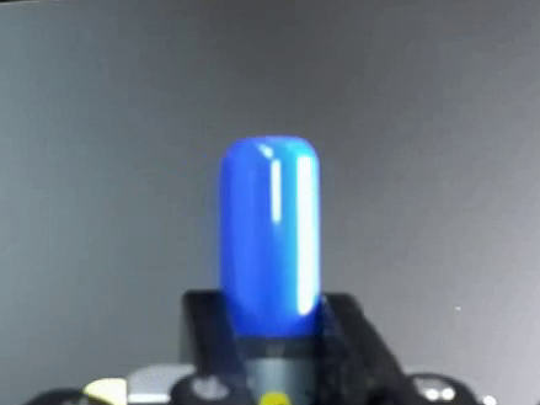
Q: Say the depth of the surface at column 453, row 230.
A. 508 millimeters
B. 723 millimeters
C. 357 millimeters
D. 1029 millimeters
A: C
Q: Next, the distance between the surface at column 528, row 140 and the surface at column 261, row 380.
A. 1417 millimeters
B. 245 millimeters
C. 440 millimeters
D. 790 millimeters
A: B
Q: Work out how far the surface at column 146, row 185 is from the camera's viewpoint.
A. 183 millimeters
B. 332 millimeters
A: B
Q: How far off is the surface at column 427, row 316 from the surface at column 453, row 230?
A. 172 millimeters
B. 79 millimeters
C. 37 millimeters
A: C
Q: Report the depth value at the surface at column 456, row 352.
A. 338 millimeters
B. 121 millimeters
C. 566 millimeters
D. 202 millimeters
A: A
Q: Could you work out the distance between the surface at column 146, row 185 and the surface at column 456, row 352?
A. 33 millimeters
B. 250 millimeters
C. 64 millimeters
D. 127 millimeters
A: D
